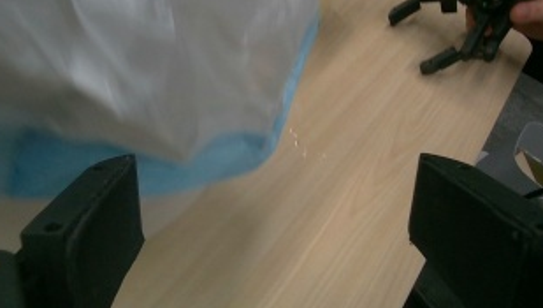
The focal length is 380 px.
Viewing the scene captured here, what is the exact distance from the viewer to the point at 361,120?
39.9 centimetres

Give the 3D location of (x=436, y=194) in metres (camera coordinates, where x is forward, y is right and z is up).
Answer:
(0.092, 0.038, -0.009)

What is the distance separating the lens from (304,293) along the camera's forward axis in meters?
0.292

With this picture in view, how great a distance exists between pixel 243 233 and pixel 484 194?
23.9 cm

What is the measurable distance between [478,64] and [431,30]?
2.84 inches

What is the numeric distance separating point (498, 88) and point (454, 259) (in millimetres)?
475

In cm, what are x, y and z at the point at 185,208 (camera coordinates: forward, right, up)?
(29.3, -6.8, -4.3)

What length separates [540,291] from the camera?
7.0cm

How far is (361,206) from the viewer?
1.133ft

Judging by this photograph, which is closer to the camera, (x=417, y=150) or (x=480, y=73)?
(x=417, y=150)

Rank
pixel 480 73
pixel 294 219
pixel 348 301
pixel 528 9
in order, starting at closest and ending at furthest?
pixel 348 301 → pixel 294 219 → pixel 528 9 → pixel 480 73

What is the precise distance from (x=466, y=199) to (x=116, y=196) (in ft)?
0.240

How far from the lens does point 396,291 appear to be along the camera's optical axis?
31.3 cm

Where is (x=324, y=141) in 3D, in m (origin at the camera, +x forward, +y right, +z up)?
(0.372, 0.050, 0.012)

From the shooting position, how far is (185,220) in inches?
11.62

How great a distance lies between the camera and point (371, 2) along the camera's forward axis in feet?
1.687

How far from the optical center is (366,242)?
0.329 m

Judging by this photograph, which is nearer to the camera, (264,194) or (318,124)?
(264,194)

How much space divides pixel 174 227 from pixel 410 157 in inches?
9.46

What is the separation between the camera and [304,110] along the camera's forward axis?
0.387 m

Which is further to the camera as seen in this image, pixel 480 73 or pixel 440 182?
pixel 480 73

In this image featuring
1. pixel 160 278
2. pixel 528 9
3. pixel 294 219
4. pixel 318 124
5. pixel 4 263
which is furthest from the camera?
pixel 528 9

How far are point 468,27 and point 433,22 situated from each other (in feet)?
0.163
